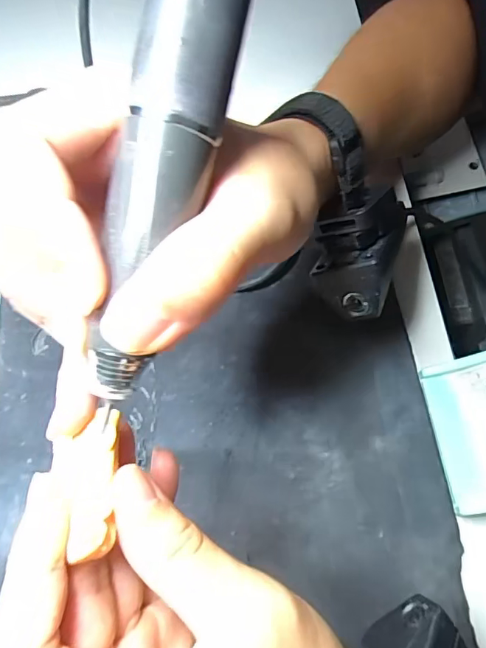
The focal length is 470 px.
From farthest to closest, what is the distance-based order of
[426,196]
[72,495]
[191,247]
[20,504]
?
1. [426,196]
2. [20,504]
3. [72,495]
4. [191,247]

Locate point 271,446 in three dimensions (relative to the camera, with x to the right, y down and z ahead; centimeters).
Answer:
(1.8, 6.5, 25.5)

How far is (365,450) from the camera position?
249 millimetres

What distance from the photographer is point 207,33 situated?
4.47 inches

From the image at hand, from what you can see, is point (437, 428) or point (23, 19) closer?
point (437, 428)

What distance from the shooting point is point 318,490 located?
0.246 metres

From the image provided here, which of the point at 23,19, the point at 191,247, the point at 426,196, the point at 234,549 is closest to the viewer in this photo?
the point at 191,247

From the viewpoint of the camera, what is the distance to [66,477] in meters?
0.144

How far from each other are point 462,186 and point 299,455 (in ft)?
0.885

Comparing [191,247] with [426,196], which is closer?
[191,247]

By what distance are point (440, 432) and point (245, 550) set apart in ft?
0.401

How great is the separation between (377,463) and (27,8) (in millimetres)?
570

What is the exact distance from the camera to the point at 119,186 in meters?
0.122

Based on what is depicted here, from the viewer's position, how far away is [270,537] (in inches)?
9.47

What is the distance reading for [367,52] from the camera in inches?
9.49

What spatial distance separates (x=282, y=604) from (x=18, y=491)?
0.182 metres

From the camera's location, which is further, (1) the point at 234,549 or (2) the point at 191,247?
(1) the point at 234,549

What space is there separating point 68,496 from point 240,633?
61 millimetres

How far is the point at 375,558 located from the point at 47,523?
16.5 centimetres

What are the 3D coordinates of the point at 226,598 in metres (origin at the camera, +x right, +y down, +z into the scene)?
(-0.003, 0.078, 0.138)

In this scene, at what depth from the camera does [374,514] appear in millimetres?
239

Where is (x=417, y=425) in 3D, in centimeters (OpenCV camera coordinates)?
(9.7, 5.5, 25.1)

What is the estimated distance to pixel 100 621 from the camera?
0.472 ft
